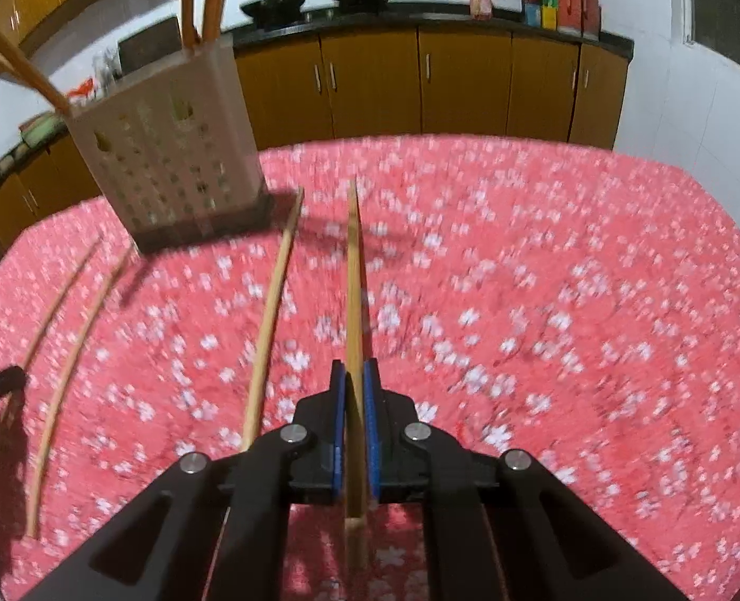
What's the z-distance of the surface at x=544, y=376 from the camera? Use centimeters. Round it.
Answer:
About 14 cm.
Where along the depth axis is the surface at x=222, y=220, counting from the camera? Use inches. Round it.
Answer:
About 9 in.
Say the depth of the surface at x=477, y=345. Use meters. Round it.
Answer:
About 0.16 m.
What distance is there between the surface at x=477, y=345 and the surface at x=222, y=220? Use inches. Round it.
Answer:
About 8 in.
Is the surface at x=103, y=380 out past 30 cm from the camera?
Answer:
No.
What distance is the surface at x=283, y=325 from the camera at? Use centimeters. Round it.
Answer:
About 17 cm.
